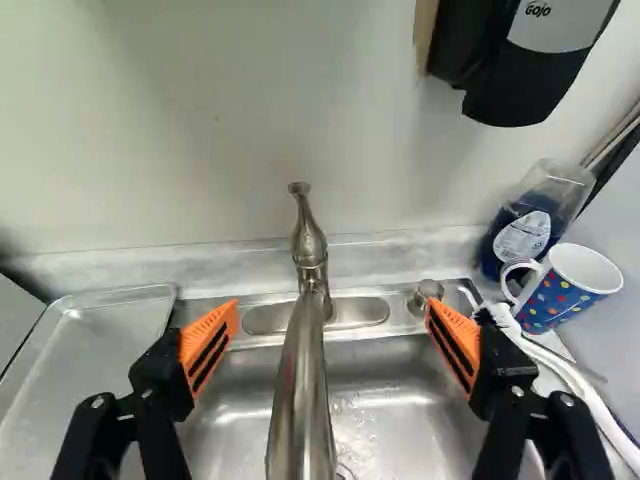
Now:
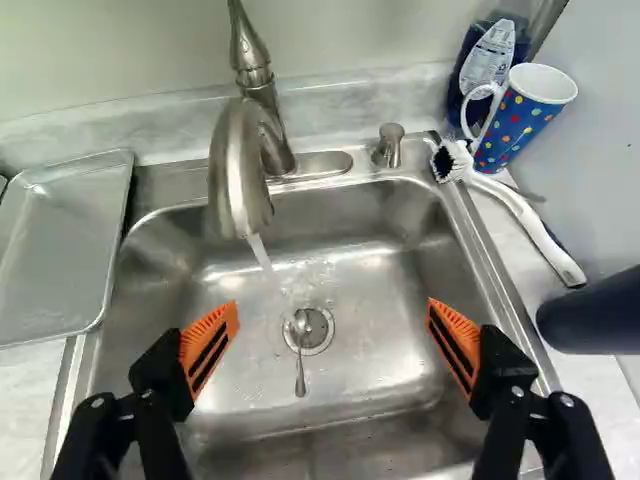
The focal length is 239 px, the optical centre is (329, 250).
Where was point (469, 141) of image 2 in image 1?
[511, 304]
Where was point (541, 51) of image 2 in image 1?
[572, 228]
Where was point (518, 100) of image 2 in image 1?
[564, 285]
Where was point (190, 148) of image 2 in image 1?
[233, 284]
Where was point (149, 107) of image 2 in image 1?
[204, 254]
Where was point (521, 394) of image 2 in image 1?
on the gripper
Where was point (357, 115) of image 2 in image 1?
[393, 263]
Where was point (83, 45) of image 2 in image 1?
[158, 209]
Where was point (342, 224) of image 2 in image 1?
[375, 368]
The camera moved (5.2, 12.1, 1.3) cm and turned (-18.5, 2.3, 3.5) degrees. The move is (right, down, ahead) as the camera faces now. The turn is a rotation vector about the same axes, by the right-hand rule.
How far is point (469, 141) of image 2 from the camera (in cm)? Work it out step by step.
Same point in image 1: (511, 304)
Lens distortion: small
With the camera's turn undone = (511, 304) rotated by (18.5, -2.3, -3.5) degrees = (495, 215)
Shift in y = 215 − 141 = 74 px
Pixels from centre = 215 − 250 = -35 px
Depth = (focal length × move down − pixels from centre × move ahead) / shift = (239 × 12.1 − (-35) × 1.3) / 74 = (2891.9 − (-45.5)) / 74 = 2937.4 / 74 = 39.7 cm
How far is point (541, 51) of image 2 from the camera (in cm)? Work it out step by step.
Same point in image 1: (572, 228)
Lens distortion: too large to triangulate
Depth ≈ 34.0 cm
